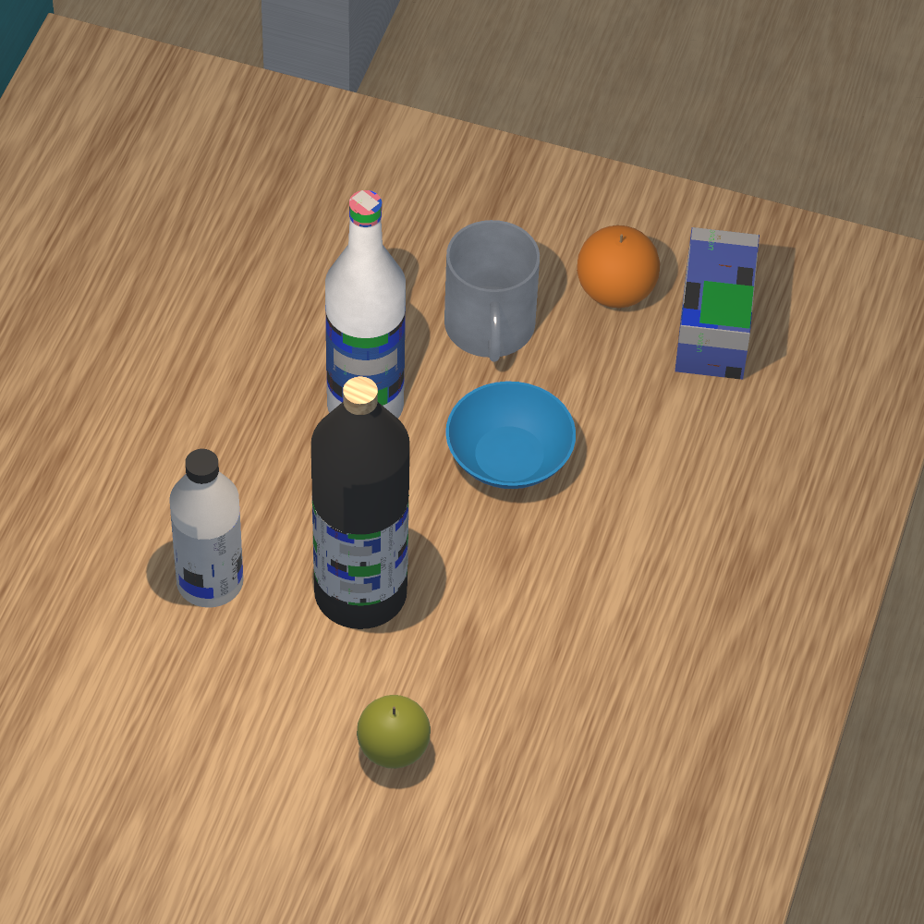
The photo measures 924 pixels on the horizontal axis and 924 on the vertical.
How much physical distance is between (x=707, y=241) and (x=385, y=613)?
52.2 cm

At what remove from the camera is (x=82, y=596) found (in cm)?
301.5

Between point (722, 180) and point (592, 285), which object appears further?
point (722, 180)

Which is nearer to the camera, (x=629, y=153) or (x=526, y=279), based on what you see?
(x=526, y=279)

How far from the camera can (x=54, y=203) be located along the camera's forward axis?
3.301 metres

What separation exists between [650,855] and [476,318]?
0.591 m

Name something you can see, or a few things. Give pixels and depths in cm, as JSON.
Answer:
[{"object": "mug", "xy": [491, 288], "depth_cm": 324.3}]

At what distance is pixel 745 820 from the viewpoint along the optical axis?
288.9 cm

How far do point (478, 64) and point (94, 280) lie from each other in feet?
4.509

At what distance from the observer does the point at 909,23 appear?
457.1 centimetres

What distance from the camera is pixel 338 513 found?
112.45 inches

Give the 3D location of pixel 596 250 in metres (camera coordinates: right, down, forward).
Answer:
(0.134, -0.211, 3.189)

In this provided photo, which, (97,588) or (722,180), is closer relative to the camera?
(97,588)

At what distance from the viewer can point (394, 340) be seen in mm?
3037

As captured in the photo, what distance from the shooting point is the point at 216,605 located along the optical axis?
3010mm

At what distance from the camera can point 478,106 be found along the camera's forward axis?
175.41 inches

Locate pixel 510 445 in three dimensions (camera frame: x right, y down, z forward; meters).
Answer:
(0.047, -0.016, 3.126)

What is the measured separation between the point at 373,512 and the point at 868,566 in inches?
20.21
